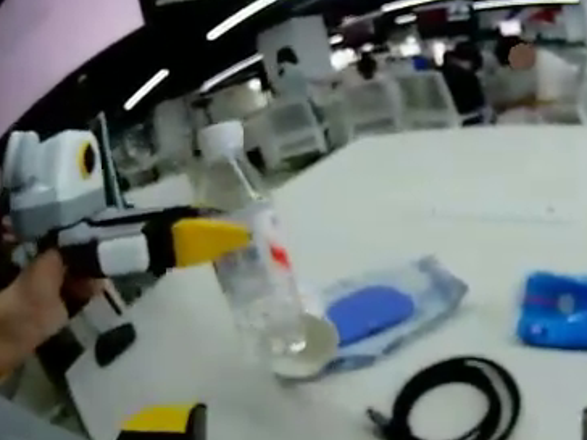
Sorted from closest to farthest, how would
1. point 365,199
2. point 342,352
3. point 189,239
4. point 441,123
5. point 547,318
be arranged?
1. point 189,239
2. point 547,318
3. point 342,352
4. point 365,199
5. point 441,123

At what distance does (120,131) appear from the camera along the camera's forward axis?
5.650 metres

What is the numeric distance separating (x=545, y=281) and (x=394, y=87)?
2.715m

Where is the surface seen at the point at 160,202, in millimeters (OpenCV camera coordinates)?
(-865, -129, 2086)

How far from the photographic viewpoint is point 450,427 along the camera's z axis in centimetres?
20.6

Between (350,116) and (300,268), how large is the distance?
2.705 m

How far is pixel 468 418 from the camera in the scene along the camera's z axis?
206 mm

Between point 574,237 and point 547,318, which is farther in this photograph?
point 574,237

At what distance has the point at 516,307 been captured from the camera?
284 mm

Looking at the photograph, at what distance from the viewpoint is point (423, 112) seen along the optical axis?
7.573ft

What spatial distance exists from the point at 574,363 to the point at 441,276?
17.6cm

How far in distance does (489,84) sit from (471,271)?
221.9 cm

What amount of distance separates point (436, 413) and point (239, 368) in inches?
9.15

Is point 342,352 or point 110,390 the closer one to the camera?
point 342,352

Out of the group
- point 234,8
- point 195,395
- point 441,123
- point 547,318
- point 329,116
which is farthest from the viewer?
point 234,8

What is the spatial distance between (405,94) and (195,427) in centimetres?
273.8

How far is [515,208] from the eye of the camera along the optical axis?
446mm

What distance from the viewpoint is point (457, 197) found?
548 mm

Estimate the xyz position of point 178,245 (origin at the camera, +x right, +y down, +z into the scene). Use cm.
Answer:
(-7.2, 1.4, 20.3)

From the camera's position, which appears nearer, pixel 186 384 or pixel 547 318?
pixel 547 318

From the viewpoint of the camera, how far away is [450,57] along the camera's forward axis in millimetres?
1989

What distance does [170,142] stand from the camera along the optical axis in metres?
5.857

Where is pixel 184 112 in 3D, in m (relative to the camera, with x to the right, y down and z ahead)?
(-2.083, -1.970, 5.875)
